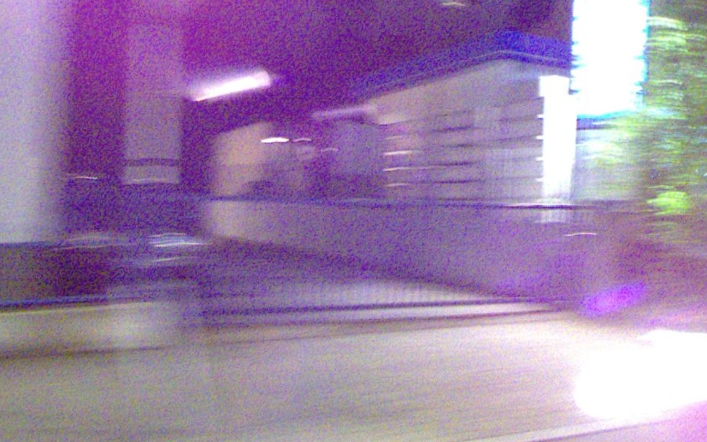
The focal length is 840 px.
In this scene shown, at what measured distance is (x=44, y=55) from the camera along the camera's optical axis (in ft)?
33.9

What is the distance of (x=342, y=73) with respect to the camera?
34364mm

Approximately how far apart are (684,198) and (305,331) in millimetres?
5021

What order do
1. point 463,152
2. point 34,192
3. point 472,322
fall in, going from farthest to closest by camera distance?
point 463,152 > point 34,192 > point 472,322

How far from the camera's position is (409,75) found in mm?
25228

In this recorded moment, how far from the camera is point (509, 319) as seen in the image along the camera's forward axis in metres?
9.29

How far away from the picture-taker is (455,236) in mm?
13932

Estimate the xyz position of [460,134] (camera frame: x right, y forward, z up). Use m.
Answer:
(2.02, 15.63, 1.56)

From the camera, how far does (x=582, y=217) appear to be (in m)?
10.8

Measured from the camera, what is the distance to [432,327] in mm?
8611

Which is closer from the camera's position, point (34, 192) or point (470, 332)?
point (470, 332)

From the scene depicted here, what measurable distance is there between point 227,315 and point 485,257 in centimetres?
521

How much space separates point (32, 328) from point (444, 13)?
32293 millimetres

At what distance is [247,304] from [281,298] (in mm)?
547

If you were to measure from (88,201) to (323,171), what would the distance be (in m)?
10.6

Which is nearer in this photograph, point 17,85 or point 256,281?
point 17,85

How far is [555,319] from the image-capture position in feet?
30.4

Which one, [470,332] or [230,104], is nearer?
[470,332]

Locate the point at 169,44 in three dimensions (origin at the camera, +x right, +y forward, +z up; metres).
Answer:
(-6.89, 32.97, 6.47)

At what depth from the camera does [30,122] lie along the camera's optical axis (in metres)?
10.3

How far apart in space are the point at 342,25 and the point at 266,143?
27.7 feet

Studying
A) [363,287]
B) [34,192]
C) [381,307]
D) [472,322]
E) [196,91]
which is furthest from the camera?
[196,91]

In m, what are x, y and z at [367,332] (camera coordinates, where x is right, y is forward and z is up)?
(0.16, 8.58, -1.07)
